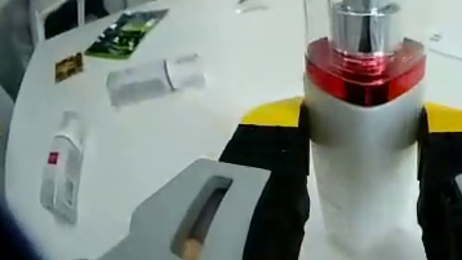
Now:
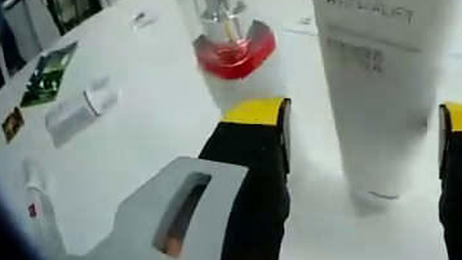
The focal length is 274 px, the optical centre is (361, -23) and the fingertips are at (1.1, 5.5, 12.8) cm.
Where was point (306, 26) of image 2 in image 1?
[436, 43]
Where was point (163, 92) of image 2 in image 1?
[259, 84]
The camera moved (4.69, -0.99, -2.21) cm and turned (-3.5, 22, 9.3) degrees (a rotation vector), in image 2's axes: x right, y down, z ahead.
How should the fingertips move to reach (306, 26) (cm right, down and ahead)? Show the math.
Same point in image 1: (436, 43)
Lens distortion: too large to triangulate
Estimated depth ≈ 37.4 cm
Right of the camera ≈ -7.7 cm
Down from the camera ≈ 6.8 cm
Offset = (right, down, depth) − fingertips = (-7.7, 6.8, 37.4) − (1.1, 5.5, 12.8) = (-8.8, 1.3, 24.6) cm
If I closed now, would that point be between the fingertips? no
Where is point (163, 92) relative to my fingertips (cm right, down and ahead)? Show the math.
Same point in image 1: (259, 84)
Lens distortion: too large to triangulate
Estimated depth ≈ 23.0 cm
Right of the camera ≈ -22.6 cm
Down from the camera ≈ 13.0 cm
Offset = (right, down, depth) − fingertips = (-22.6, 13.0, 23.0) − (1.1, 5.5, 12.8) = (-23.7, 7.5, 10.2) cm
If I closed now, would that point be between the fingertips? no
